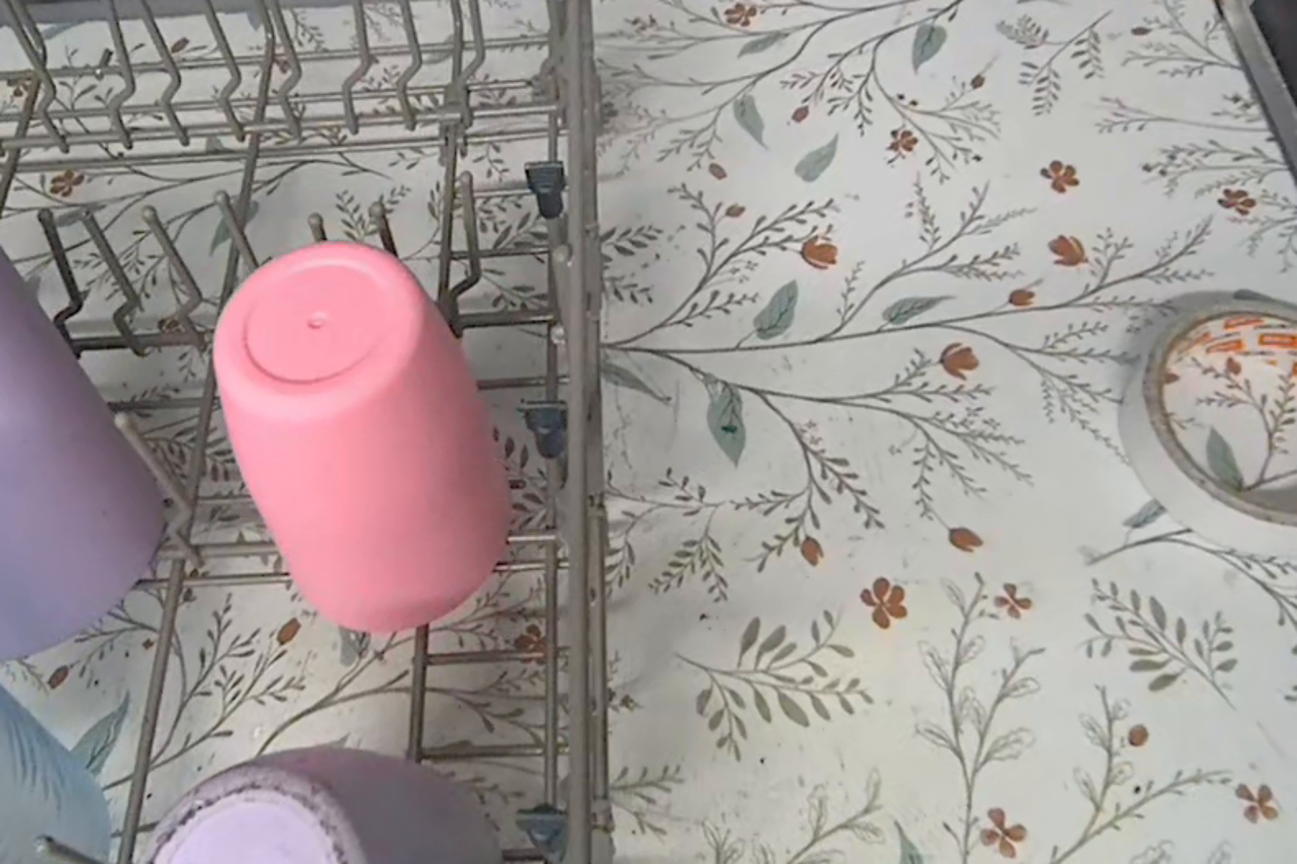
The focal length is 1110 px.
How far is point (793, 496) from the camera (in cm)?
42.6
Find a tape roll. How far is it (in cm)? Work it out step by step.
Location: (1268, 413)
Endpoints: (1239, 515), (1290, 304)
Size in the image = sqrt((1290 - 1239)^2 + (515 - 304)^2) = 217 px
Physical size: about 8.1 cm
Depth = focal length * physical size / size in the image = 1110 * 8.1 / 217 = 41.4 cm
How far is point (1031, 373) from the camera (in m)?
0.45
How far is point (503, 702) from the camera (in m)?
0.39
